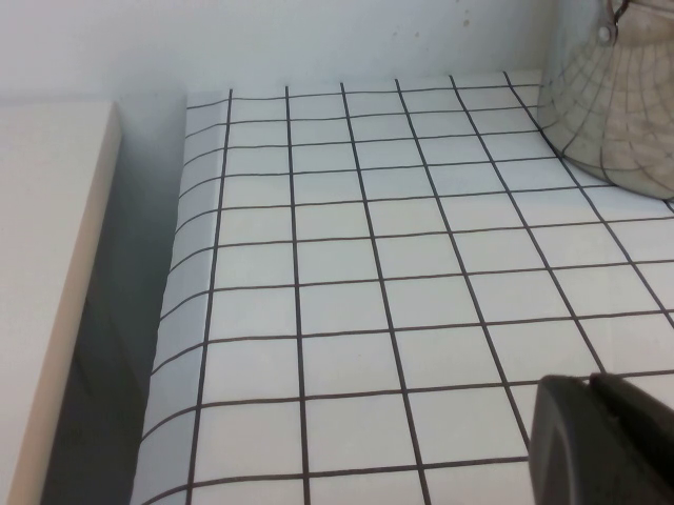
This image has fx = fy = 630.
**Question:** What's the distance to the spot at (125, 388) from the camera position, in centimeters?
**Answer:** around 77.9 centimeters

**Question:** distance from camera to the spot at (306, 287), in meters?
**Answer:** around 0.374 meters

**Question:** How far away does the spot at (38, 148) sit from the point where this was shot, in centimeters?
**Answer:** around 52.0 centimeters

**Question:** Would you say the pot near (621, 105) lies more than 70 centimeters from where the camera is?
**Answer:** no

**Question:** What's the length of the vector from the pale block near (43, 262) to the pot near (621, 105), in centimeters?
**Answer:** around 38.6 centimeters

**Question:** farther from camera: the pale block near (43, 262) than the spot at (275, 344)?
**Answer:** yes

